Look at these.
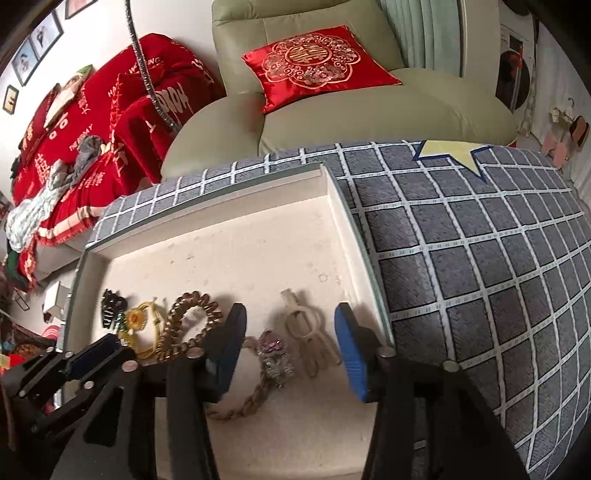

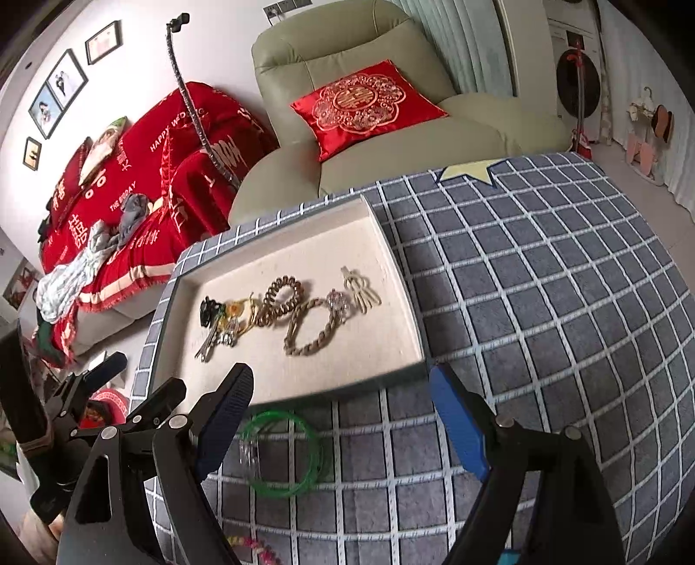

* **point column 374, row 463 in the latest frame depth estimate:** 16.4 centimetres
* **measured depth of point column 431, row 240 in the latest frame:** 26.3 centimetres
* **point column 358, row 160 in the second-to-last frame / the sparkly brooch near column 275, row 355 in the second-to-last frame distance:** 18.8 centimetres
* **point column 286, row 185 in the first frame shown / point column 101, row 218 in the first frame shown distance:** 32.2 centimetres
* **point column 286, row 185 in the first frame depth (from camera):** 17.2 centimetres
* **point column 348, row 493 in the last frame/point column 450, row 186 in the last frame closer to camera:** point column 348, row 493 in the last frame
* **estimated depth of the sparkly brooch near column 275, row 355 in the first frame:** 12.1 centimetres
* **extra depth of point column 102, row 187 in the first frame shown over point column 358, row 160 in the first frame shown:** 45.4 centimetres
